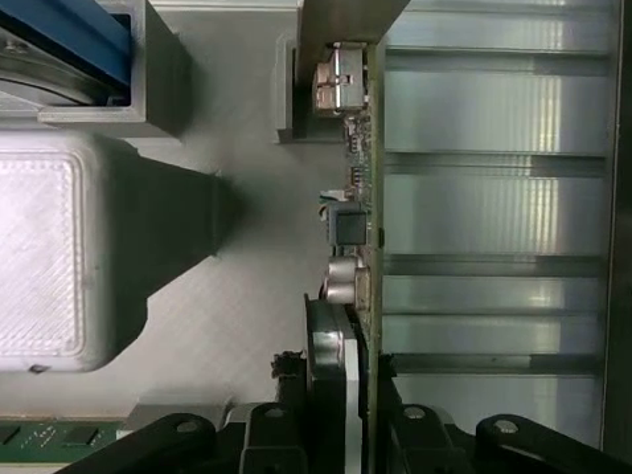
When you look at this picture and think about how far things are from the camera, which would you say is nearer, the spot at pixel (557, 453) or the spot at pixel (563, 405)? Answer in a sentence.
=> Measured from the camera, the closer of the spot at pixel (557, 453) and the spot at pixel (563, 405) is the spot at pixel (557, 453).
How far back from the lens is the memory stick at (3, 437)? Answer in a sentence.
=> The picture puts the memory stick at (3, 437) at a depth of 18.6 cm.
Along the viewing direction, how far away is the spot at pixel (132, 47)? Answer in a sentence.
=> The spot at pixel (132, 47) is at a depth of 15.3 cm.
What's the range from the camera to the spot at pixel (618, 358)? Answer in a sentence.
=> Looking through the camera, the spot at pixel (618, 358) is about 19.5 cm away.
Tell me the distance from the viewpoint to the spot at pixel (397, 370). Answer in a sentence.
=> The distance from the camera to the spot at pixel (397, 370) comes out to 21.1 cm.
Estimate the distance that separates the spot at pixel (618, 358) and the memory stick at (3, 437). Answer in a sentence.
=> The distance of the spot at pixel (618, 358) from the memory stick at (3, 437) is about 22.7 cm.
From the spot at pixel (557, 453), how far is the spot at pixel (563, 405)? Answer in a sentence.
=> From the spot at pixel (557, 453) to the spot at pixel (563, 405) it is 13.4 cm.
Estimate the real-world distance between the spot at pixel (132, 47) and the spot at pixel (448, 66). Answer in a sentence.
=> The distance of the spot at pixel (132, 47) from the spot at pixel (448, 66) is about 11.7 cm.
